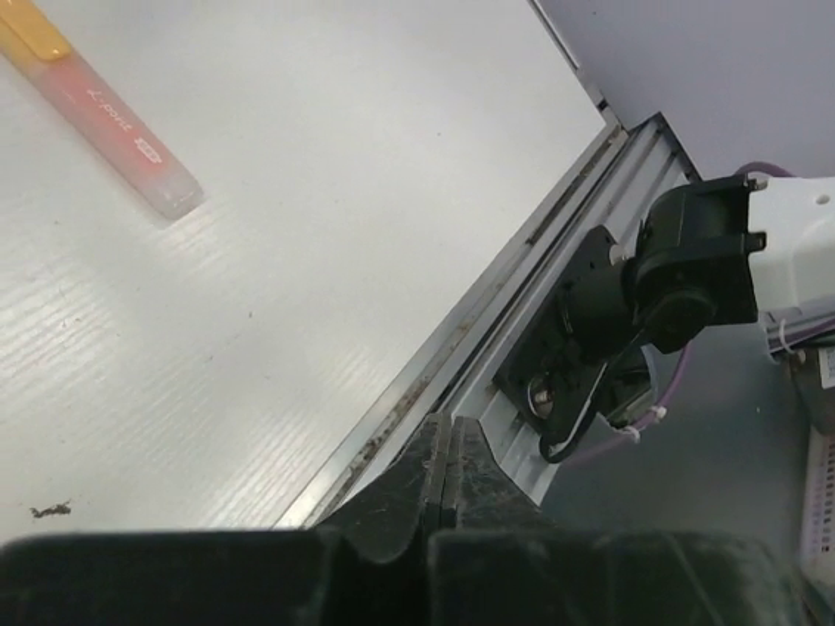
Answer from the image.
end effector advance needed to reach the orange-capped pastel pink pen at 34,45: 16.7 cm
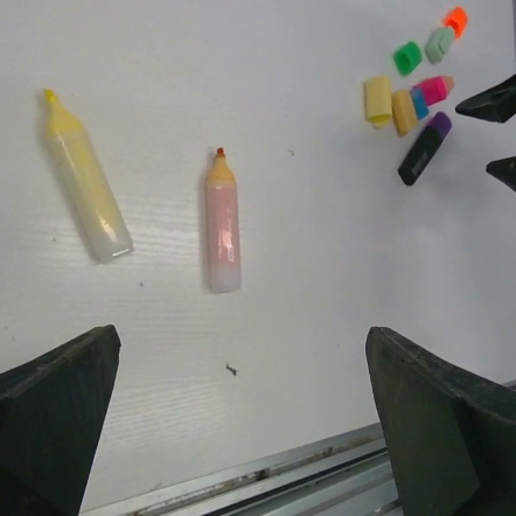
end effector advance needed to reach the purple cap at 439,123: 37.0 cm
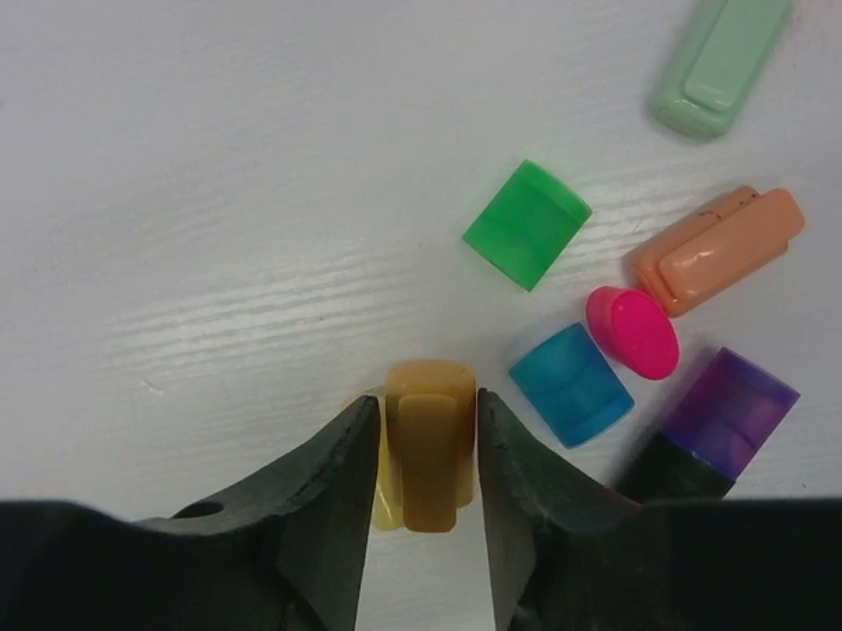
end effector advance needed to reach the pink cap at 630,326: 1.4 cm
